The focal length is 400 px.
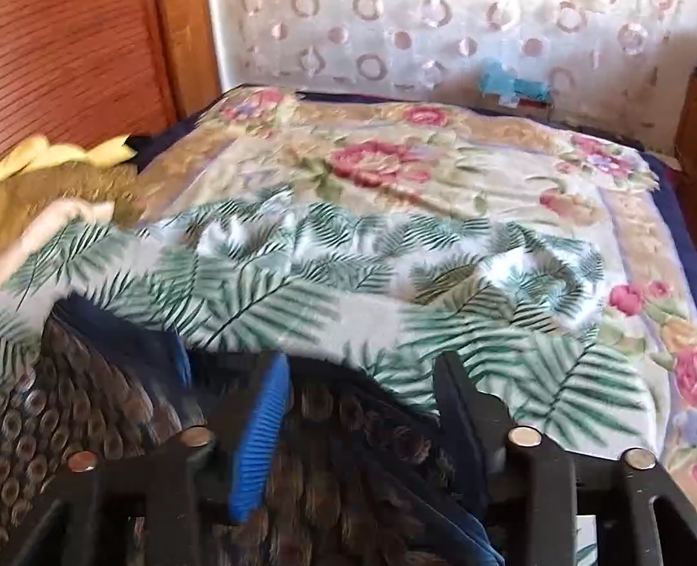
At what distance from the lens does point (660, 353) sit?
0.530 meters

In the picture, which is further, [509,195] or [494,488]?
[509,195]

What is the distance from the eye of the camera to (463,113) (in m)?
1.165

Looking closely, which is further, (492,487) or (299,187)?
(299,187)

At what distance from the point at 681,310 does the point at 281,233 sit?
78.2cm

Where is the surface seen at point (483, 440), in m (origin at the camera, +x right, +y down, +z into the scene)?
(0.028, 0.033, 0.077)

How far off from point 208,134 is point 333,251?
672 mm

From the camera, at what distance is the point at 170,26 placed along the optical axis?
0.998 meters

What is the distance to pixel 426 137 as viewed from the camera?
107.1 centimetres

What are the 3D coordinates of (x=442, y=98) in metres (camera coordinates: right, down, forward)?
(0.433, -0.856, 1.734)

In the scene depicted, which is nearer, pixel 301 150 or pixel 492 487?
pixel 492 487

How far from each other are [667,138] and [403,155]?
141.3 centimetres

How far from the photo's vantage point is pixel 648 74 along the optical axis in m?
1.227

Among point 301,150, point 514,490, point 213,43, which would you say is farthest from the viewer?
point 213,43

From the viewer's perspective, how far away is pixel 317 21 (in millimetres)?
1658

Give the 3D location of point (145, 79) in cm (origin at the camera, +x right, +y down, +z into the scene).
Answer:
(-62.1, -60.5, 101.7)

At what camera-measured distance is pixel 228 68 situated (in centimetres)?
197.1

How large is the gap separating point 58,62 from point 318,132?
76.4 cm

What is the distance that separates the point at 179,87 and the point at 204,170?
464 mm

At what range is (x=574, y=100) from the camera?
1.471 metres

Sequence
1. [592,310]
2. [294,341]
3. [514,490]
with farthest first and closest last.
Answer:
[592,310] → [294,341] → [514,490]

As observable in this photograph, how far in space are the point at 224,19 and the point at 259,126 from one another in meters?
1.158

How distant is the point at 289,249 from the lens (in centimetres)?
70.1
